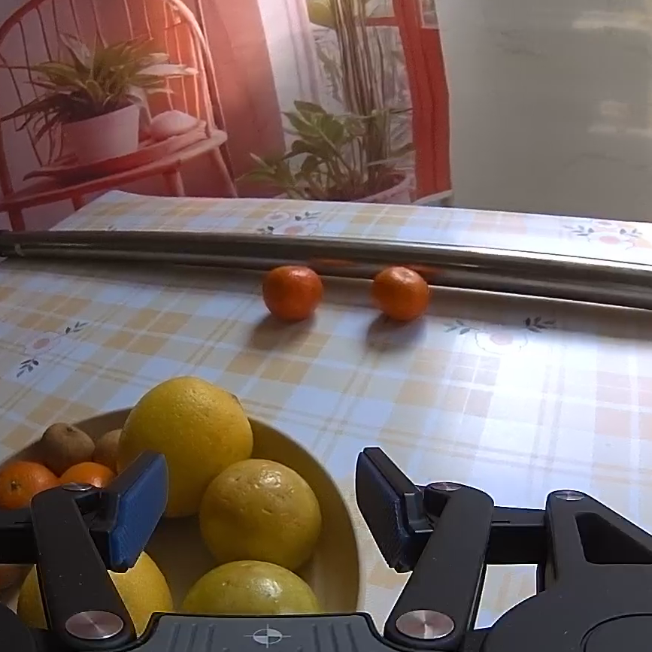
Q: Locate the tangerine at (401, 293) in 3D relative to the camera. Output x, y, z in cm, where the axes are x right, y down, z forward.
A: 8.2, -2.0, 32.7
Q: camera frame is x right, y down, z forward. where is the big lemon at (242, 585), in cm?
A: -0.6, 8.0, 16.2
